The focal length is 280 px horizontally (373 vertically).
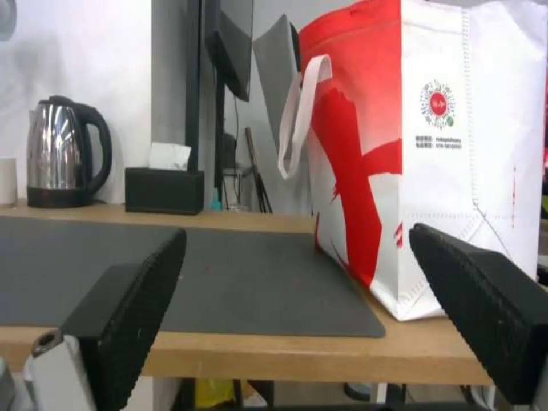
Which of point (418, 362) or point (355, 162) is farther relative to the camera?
point (355, 162)

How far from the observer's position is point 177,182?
79.6 centimetres

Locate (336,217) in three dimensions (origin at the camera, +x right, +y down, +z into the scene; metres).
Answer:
(0.083, 0.013, 0.381)

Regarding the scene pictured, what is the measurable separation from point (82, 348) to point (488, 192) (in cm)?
39.6

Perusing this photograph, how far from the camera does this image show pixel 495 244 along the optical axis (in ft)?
1.088

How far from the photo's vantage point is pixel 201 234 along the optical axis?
62.5cm

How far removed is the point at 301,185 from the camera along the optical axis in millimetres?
2977

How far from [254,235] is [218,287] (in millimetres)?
272

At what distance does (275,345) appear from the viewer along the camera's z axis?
27.4 cm

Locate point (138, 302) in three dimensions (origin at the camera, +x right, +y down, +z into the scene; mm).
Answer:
(-43, 23, 87)

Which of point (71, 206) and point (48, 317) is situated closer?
point (48, 317)

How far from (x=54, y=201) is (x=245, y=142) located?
85.94 inches

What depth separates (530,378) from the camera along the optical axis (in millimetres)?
73

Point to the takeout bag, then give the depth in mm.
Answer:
[434, 143], 312 mm

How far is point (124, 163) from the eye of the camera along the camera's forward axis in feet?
2.985

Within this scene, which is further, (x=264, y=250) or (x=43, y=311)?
(x=264, y=250)

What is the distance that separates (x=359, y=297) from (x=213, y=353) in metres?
0.207

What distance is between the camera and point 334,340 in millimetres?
286
